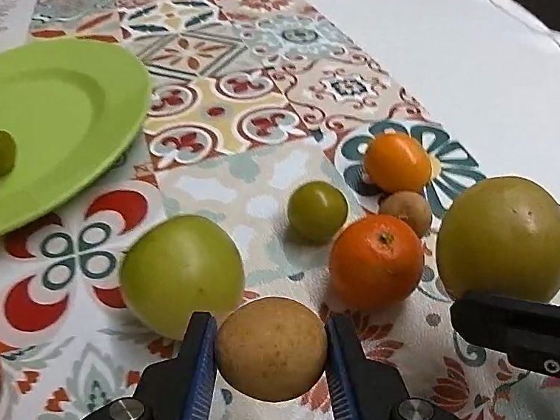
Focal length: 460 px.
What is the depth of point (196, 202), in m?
0.239
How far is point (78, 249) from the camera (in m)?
0.216
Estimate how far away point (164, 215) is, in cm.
23.3
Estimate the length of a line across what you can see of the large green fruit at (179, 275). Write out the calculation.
Actual size ≈ 4.7 cm
Edges: (125, 301), (237, 250)
Size in the image = √((237 − 125)² + (301 − 250)²) = 123 px
